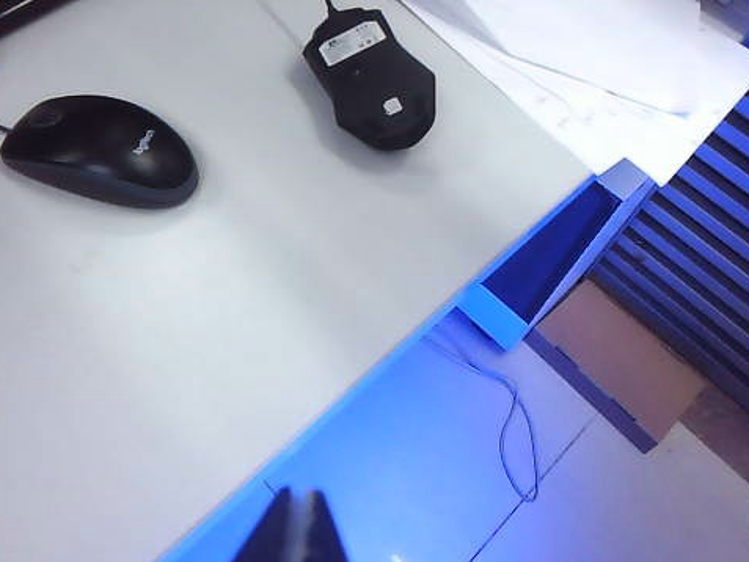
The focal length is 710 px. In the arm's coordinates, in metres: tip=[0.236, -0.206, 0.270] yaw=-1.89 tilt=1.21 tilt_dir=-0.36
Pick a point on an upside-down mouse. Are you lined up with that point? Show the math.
Upside-down mouse: pixel (371, 76)
Where the gripper would land if it went straight down: below the picture
Error right in the picture ≈ 0.029 m
Error up in the picture ≈ 0.340 m
Picture right, in the arm's axes = (cos(yaw), sin(yaw)) = (cos(-1.89), sin(-1.89)) = (-0.314, -0.949)
Picture up, in the arm's axes = (-sin(yaw), cos(yaw)) = (0.949, -0.314)
Move = error right × picture right + error up × picture up = 0.029 × (-0.314, -0.949) + 0.340 × (0.949, -0.314) = (0.314, -0.134) m
New position = tip + move = (0.236, -0.206) + (0.314, -0.134) = (0.550, -0.340) m
Distance to move = √(0.314² + (-0.134)²) = 0.341 m
Lined up (within 0.02 m)? 0.341 ≥ 0.02, so no
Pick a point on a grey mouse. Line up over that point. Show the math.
Grey mouse: pixel (99, 149)
Where the gripper would land if it went straight down: below the picture
Error right in the picture ≈ -0.123 m
Error up in the picture ≈ 0.251 m
Picture right, in the arm's axes = (cos(yaw), sin(yaw)) = (cos(-1.89), sin(-1.89)) = (-0.314, -0.949)
Picture up, in the arm's axes = (-sin(yaw), cos(yaw)) = (0.949, -0.314)
Move = error right × picture right + error up × picture up = -0.123 × (-0.314, -0.949) + 0.251 × (0.949, -0.314) = (0.277, 0.038) m
New position = tip + move = (0.236, -0.206) + (0.277, 0.038) = (0.513, -0.168) m
Distance to move = √(0.277² + 0.038²) = 0.280 m
Lined up before moving (within 0.02 m)? 0.280 ≥ 0.02, so no
